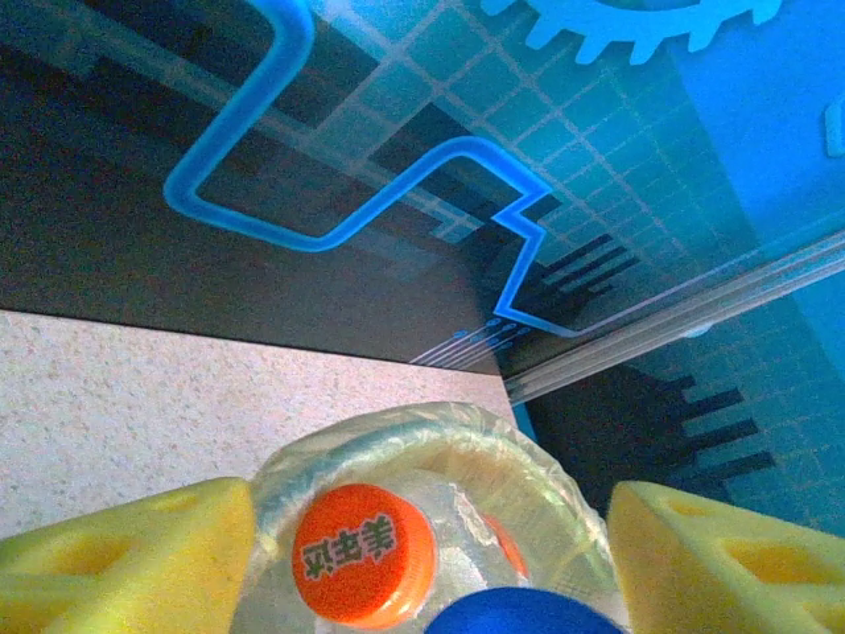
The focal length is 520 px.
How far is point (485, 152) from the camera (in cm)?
33.4
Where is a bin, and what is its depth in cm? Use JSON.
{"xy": [396, 437], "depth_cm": 15.8}
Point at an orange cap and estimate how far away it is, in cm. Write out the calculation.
Location: (363, 571)
Endpoints: (294, 539), (433, 573)
Apparent size = sqrt((433 - 294)^2 + (573 - 539)^2) = 143 px
Actual size ≈ 3.3 cm
Depth = focal length * actual size / apparent size = 520 * 3.3 / 143 = 12.0 cm
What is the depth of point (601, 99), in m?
0.318
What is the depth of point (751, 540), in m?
0.068
